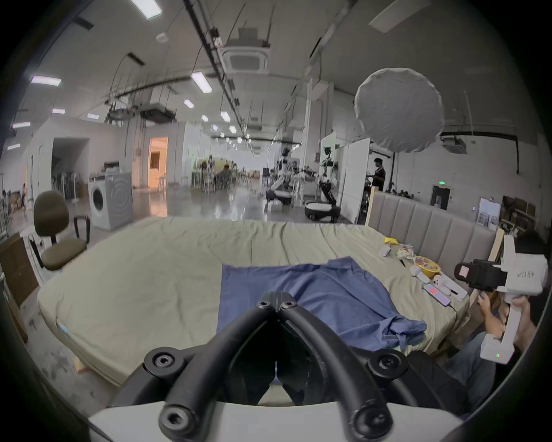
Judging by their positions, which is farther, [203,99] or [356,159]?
[203,99]

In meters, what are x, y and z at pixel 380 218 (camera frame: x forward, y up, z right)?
(1.230, 0.030, 0.896)

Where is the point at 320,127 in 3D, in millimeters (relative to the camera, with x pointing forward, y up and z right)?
(5715, 3773, 1748)

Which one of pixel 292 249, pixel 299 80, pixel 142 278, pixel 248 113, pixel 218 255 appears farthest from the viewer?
pixel 248 113

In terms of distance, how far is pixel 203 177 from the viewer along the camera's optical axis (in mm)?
5894

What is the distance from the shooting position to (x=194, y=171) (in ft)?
20.284

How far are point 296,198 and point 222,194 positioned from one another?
2498mm

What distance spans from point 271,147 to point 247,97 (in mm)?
3027

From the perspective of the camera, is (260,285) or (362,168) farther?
(362,168)

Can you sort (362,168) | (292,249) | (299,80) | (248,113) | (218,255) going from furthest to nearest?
(248,113), (299,80), (362,168), (292,249), (218,255)

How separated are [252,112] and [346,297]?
29.257 ft

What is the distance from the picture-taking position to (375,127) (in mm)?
1145

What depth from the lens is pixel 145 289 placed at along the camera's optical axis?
1.312ft

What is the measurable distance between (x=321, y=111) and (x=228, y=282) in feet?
23.338

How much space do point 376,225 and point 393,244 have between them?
32.2cm

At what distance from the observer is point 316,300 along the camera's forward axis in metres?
0.481

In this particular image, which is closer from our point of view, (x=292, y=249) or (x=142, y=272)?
(x=142, y=272)

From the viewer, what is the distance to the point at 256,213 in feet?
11.482

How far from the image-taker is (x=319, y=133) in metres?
5.789

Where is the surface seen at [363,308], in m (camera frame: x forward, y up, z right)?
(0.445, -0.286, 0.290)

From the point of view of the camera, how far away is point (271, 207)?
145.42 inches

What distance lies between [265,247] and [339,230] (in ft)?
2.229

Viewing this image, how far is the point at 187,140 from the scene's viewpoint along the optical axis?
6059 mm
